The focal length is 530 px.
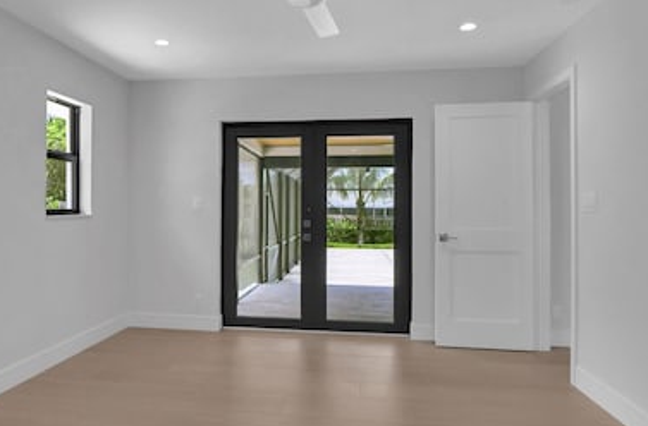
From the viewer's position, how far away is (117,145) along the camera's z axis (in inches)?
188

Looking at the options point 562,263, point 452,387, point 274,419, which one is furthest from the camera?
point 562,263

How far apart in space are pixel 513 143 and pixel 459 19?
4.64ft

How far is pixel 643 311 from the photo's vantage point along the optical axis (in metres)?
2.90

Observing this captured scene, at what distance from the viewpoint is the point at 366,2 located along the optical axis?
124 inches

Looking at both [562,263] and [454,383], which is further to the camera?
[562,263]

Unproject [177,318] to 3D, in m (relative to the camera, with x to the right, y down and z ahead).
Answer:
(-1.41, 1.01, 5.01)

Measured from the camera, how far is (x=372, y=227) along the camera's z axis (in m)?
5.00

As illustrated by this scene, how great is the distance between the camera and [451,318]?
4656mm

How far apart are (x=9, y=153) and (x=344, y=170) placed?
111 inches

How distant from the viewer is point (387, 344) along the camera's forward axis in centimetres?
466

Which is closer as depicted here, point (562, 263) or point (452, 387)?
point (452, 387)

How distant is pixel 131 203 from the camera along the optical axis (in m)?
5.05

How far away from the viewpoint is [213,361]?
398cm

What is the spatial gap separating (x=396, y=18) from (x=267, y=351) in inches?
106

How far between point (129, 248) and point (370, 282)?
2.35 metres

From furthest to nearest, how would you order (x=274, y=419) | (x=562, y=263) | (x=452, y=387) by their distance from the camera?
(x=562, y=263) → (x=452, y=387) → (x=274, y=419)

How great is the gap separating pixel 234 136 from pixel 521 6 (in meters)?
2.76

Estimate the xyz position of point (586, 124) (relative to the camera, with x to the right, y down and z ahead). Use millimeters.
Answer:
(1649, -565, 3502)

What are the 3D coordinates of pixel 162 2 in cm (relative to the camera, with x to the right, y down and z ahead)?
(-97, -126, 306)

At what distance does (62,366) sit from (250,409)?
5.36ft

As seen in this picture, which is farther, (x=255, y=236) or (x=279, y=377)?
(x=255, y=236)

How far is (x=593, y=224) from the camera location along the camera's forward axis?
135 inches
